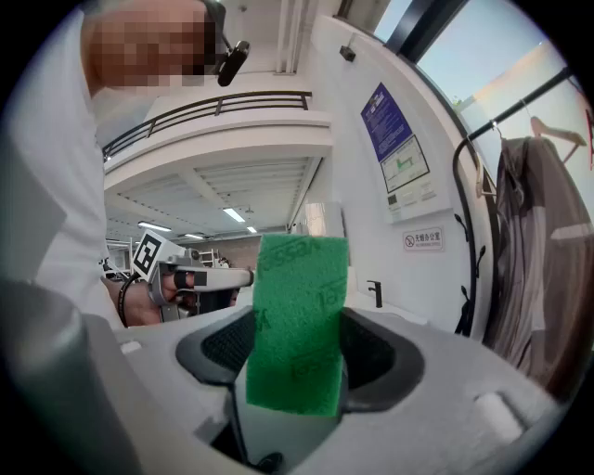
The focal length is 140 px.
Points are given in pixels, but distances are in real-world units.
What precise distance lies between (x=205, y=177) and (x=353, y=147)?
241.2cm

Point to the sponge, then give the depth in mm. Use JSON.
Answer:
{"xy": [298, 319], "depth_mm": 89}

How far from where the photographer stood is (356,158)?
42.58 inches

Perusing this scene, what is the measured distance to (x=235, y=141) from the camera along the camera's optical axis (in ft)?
4.334

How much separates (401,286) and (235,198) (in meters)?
3.487

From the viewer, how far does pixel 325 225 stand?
1395 mm

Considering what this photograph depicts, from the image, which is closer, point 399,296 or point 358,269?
point 399,296

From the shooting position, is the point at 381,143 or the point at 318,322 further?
the point at 381,143

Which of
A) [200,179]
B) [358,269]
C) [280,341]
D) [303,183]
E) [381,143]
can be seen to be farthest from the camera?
[303,183]

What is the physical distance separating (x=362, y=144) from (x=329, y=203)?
65.1 centimetres

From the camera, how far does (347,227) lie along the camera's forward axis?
140.7cm

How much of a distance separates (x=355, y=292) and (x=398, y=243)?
664 mm

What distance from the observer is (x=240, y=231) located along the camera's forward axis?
600.0cm

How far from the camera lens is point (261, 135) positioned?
1.367 meters

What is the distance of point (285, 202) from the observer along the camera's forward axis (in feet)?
12.889

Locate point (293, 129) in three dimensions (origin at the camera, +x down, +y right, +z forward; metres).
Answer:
(-1.282, -0.049, 1.427)

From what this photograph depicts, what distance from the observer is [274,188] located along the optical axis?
119.94 inches

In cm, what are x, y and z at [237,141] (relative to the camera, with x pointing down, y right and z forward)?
(-107.5, -68.3, 132.4)
